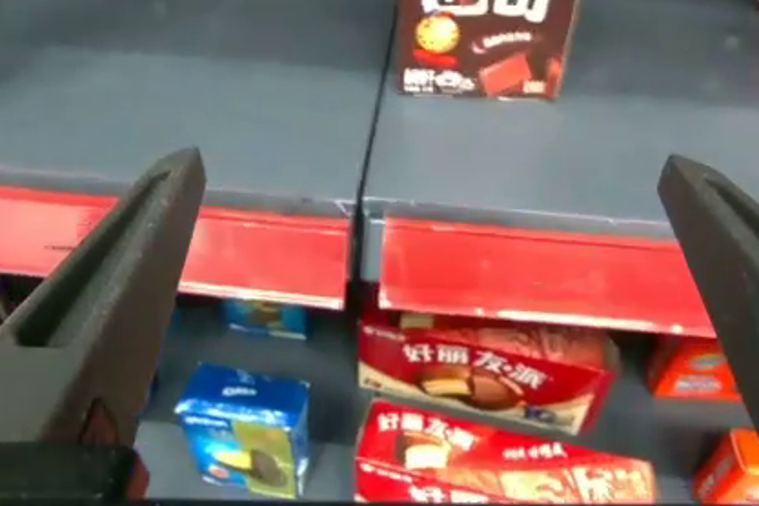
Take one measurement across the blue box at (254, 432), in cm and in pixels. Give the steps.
Physical span ~ 11.1 cm
Opposite edges: (178, 418), (307, 442)
Apparent span = sqrt((307 - 178)**2 + (442 - 418)**2) = 131 px
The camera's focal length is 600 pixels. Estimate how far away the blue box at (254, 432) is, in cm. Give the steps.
Depth = focal length * physical span / apparent span = 600 * 11.1 / 131 = 50.8 cm
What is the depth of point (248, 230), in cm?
27.3
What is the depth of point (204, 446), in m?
0.528
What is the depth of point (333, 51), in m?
0.387
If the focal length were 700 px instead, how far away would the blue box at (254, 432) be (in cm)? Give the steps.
Depth = focal length * physical span / apparent span = 700 * 11.1 / 131 = 59.3 cm
